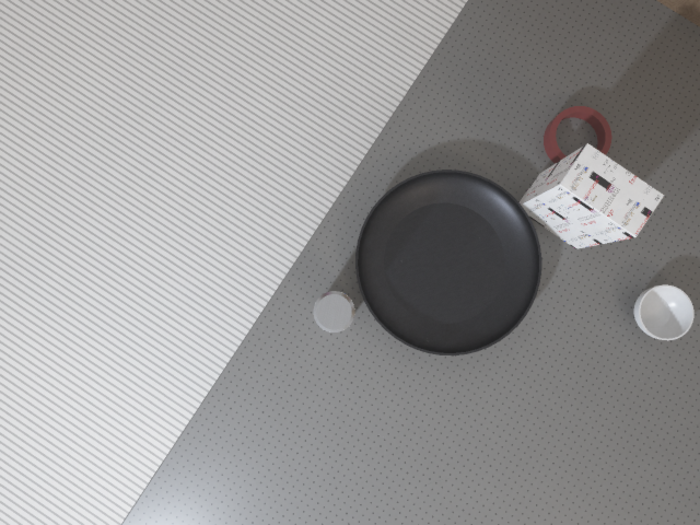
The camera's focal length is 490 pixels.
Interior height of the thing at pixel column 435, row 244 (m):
0.032
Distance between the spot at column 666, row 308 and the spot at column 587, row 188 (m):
0.290
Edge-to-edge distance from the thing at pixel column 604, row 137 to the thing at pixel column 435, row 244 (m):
0.098
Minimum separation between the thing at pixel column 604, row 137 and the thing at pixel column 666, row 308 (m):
0.202
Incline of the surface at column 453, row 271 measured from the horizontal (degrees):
0
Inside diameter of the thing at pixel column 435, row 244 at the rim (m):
0.268
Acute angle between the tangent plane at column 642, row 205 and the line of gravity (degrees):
90
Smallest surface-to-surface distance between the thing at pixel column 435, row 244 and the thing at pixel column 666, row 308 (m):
0.149
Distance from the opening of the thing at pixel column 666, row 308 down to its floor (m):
0.030
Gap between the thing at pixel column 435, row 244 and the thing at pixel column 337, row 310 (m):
0.016
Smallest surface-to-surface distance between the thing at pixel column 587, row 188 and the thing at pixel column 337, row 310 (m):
0.293
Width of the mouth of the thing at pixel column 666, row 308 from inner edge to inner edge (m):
0.076
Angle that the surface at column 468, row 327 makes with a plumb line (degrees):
65
